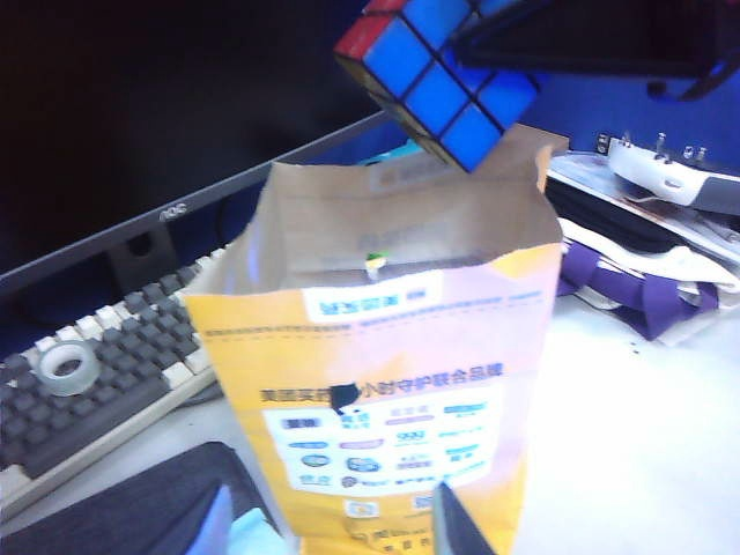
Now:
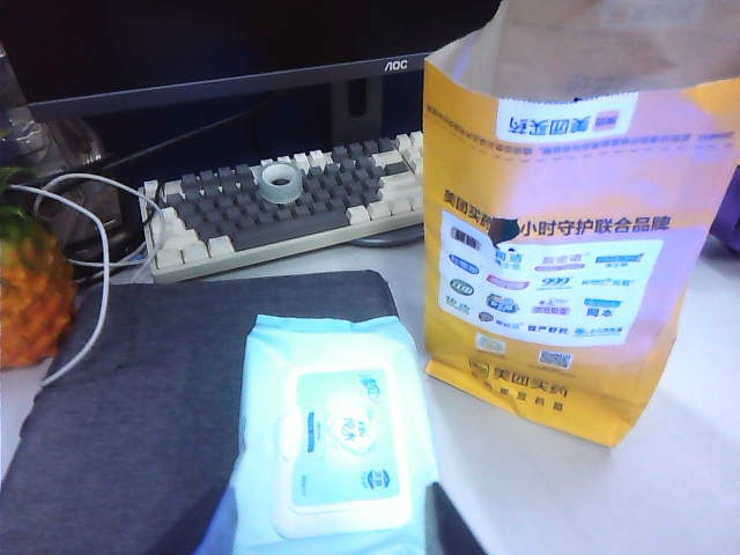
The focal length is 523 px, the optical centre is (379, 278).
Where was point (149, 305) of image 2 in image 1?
out of view
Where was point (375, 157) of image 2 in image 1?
[177, 296]
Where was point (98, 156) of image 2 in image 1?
out of view
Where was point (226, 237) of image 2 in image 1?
[13, 467]
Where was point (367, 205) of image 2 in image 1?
[184, 359]
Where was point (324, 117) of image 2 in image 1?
[103, 267]
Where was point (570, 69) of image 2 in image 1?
[357, 230]
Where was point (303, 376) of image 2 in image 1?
out of view
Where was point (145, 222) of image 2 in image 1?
out of view
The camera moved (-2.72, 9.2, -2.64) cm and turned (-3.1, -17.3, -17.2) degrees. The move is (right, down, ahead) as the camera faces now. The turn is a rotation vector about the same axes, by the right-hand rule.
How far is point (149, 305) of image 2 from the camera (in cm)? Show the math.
In image 1: out of view, so can't triangulate
Depth by eye ~ 46.3 cm
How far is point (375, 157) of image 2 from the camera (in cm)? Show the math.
In image 1: (177, 296)
Lens distortion: small
With the camera's turn undone = (177, 296) rotated by (3.1, 17.3, 17.2) degrees = (349, 234)
Parallax in y = 234 - 157 = 77 px
Pixels from centre = 234 - 278 = -44 px
Depth = (focal length * move down - pixels from centre * move ahead) / parallax = (523 * 9.2 - (-44) * (-2.64)) / 77 = (4811.6 - 116.16) / 77 = 4695.44 / 77 = 61.0 cm
